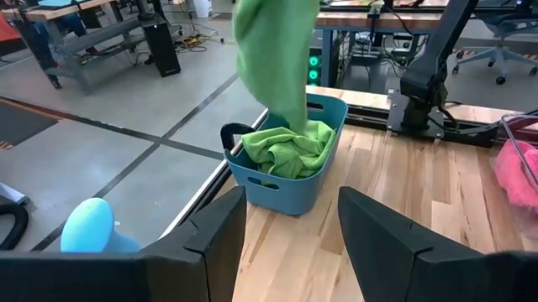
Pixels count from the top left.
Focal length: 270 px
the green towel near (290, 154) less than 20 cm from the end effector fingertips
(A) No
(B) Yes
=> A
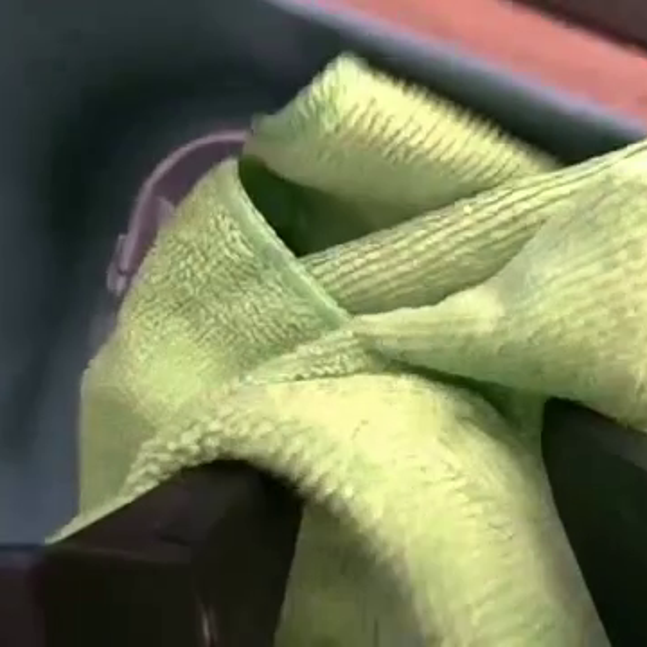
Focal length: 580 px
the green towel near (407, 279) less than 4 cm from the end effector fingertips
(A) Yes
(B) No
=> A
